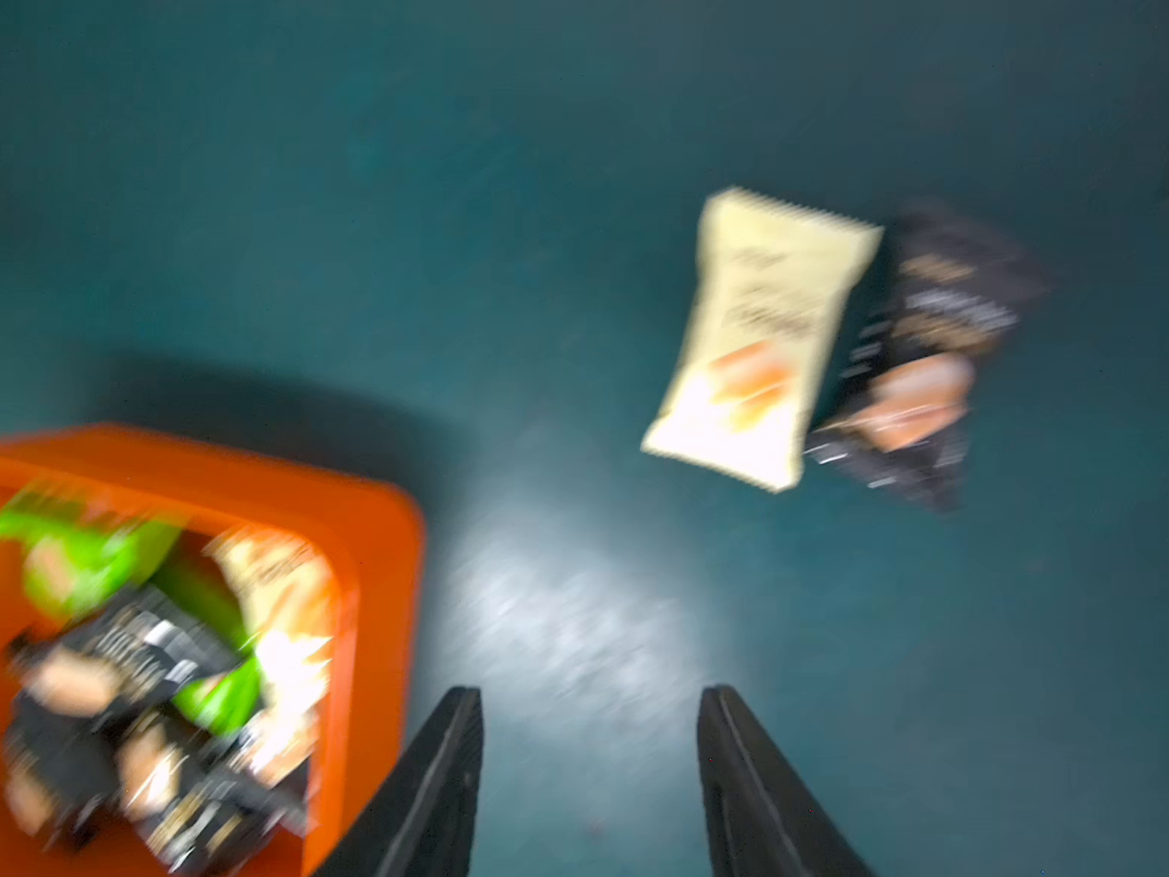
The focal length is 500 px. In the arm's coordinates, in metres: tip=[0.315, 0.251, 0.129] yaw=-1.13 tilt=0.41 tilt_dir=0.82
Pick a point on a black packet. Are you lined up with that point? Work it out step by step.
Black packet: at (58, 755)
Going straight down, the gripper lands at: (613, 545)
Gap right in the image ≈ -0.228 m
Gap up in the image ≈ -0.082 m
Image right, in the arm's axes = (cos(yaw), sin(yaw)) = (cos(-1.13), sin(-1.13)) = (0.427, -0.904)
Image up, in the arm's axes = (-sin(yaw), cos(yaw)) = (0.904, 0.427)
Move = gap right · image right + gap up · image up = -0.228 · (0.427, -0.904) + (-0.082) · (0.904, 0.427) = (-0.171, 0.171) m
Target = tip + move = (0.315, 0.251) + (-0.171, 0.171) = (0.144, 0.422) m
Length of the move = √((-0.171)² + 0.171²) = 0.242 m
Lined up (within 0.02 m)? 0.242 ≥ 0.02, so no
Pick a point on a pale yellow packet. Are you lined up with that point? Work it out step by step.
Pale yellow packet: at (783, 258)
Going straight down, the gripper lands at: (613, 545)
Gap right in the image ≈ 0.060 m
Gap up in the image ≈ 0.104 m
Image right, in the arm's axes = (cos(yaw), sin(yaw)) = (cos(-1.13), sin(-1.13)) = (0.427, -0.904)
Image up, in the arm's axes = (-sin(yaw), cos(yaw)) = (0.904, 0.427)
Move = gap right · image right + gap up · image up = 0.060 · (0.427, -0.904) + 0.104 · (0.904, 0.427) = (0.120, -0.010) m
Target = tip + move = (0.315, 0.251) + (0.120, -0.010) = (0.435, 0.241) m
Length of the move = √(0.120² + (-0.010)²) = 0.120 m
Lined up (within 0.02 m)? 0.120 ≥ 0.02, so no
